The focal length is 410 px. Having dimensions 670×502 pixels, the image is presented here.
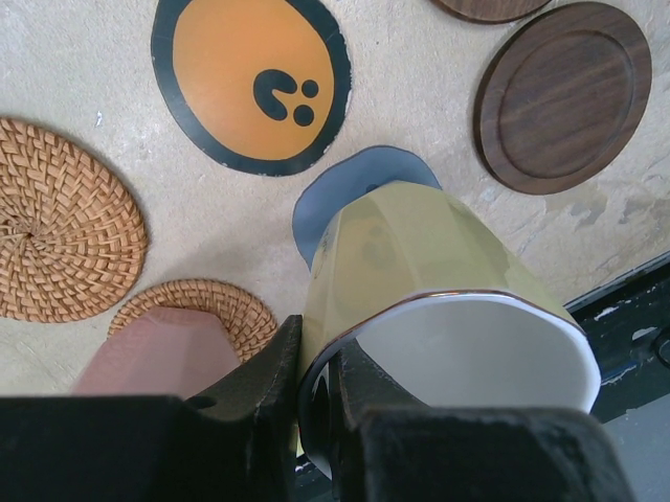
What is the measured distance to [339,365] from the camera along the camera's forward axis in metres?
0.094

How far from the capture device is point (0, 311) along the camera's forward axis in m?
0.211

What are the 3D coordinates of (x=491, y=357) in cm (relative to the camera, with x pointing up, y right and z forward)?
(-3.9, 5.7, 15.2)

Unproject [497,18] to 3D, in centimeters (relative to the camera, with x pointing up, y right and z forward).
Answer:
(10.3, 6.9, 17.6)

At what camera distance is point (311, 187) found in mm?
206

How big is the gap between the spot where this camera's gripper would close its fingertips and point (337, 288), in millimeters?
31

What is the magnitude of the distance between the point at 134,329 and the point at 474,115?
194 mm

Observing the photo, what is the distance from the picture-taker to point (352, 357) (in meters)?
0.100

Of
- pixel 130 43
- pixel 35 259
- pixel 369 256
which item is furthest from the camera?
pixel 35 259

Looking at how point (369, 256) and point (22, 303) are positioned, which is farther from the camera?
point (22, 303)

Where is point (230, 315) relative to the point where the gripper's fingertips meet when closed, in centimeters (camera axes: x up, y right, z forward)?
(-1.0, -5.4, 8.3)

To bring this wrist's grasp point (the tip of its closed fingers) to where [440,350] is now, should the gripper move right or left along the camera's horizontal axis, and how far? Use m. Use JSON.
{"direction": "right", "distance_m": 0.049}

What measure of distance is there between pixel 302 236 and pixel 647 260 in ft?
0.739

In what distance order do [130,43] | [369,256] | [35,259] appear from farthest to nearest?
[35,259]
[130,43]
[369,256]

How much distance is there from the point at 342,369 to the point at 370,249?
0.051 metres

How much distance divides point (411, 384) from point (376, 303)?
0.248 feet

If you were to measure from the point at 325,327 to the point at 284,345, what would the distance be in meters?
0.012

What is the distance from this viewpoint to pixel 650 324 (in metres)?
0.285

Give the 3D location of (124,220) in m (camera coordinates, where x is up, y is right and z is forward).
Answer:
(0.017, -0.106, 0.198)

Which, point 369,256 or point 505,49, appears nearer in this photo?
point 369,256

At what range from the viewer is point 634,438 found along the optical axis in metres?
0.341

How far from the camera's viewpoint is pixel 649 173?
0.231m

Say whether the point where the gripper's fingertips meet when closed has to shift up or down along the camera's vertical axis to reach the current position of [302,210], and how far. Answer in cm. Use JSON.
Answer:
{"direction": "up", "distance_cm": 4.8}

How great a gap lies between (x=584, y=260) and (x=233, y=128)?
0.223 metres

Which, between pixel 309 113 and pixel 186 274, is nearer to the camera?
pixel 309 113

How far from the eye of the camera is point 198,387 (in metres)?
0.160

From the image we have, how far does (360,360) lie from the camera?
9.8 cm
